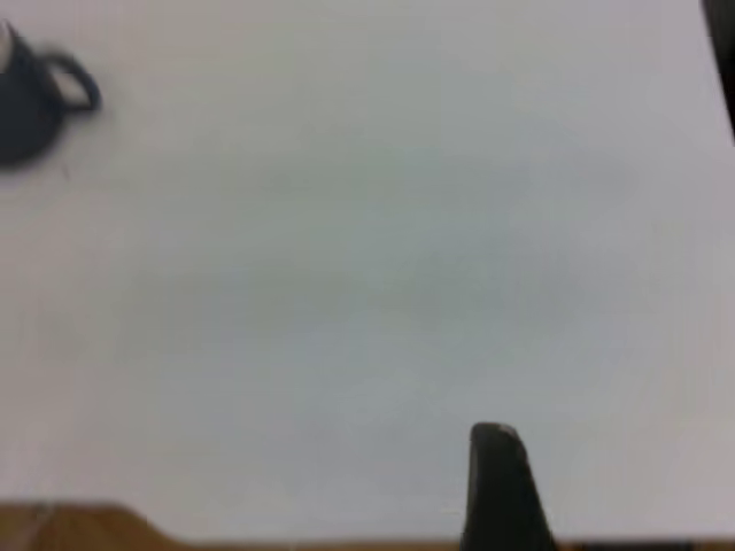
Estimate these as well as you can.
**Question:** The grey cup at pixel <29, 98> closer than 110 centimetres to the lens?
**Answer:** yes

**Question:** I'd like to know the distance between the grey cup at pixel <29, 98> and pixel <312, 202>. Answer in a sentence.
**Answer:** The actual distance between the grey cup at pixel <29, 98> and pixel <312, 202> is close to 21.5 centimetres.

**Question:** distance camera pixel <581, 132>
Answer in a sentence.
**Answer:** The distance between the camera and pixel <581, 132> comes out to 52.6 centimetres.

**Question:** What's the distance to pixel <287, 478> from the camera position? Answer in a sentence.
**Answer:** The camera is separated from pixel <287, 478> by 44.2 centimetres.

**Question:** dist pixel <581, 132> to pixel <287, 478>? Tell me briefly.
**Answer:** Straight-line distance, pixel <581, 132> to pixel <287, 478>: 32.8 centimetres.

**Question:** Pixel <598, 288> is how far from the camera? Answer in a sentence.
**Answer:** The estimated depth of pixel <598, 288> from the camera is 48.1 centimetres.

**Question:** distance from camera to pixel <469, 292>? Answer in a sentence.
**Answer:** Measured from the camera, pixel <469, 292> is 48.4 centimetres away.

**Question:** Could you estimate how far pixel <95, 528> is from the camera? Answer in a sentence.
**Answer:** The estimated depth of pixel <95, 528> from the camera is 43.6 centimetres.

